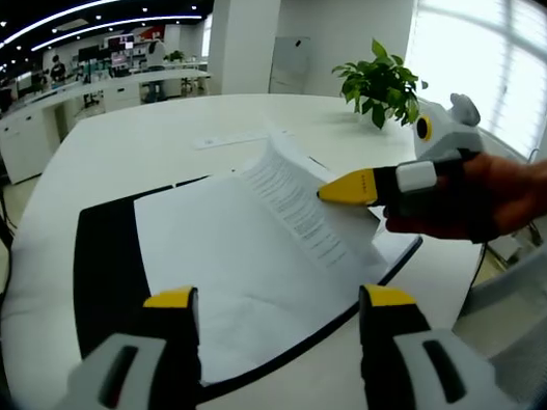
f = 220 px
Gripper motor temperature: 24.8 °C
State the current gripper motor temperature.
24.8 °C

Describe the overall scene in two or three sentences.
A white table in a bright office holds sheets of paper over a dark mat or folder, with a leafy plant near the far edge. A hand on the right holds a gripper with a yellow tip against a lifted printed page. Desks and a person can be seen in the background on the left.

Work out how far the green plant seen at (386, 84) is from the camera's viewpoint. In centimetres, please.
68.7 cm.

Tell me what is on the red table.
The table is white, not red.

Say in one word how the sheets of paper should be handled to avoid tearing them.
Gently

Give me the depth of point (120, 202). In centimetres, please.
30.2 cm.

